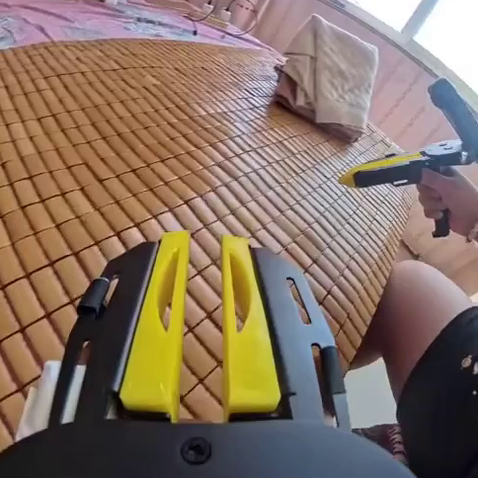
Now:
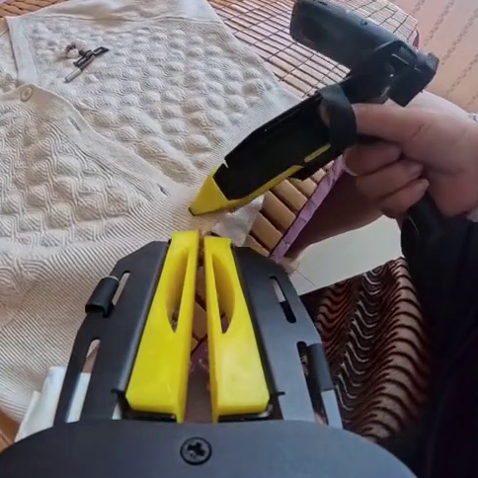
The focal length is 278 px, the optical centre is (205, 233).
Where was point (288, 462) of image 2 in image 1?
on the gripper
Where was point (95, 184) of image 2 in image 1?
hidden
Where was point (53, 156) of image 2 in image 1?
hidden
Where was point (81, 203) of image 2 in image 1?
hidden
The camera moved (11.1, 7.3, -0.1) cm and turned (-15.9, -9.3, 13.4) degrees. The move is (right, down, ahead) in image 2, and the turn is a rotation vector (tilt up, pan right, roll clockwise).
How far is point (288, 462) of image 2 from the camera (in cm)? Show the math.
In image 1: it moves with the camera, so can't triangulate
Estimated depth ≈ 4.3 cm
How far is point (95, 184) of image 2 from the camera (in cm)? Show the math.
In image 1: hidden, so can't triangulate
Estimated depth ≈ 21.3 cm
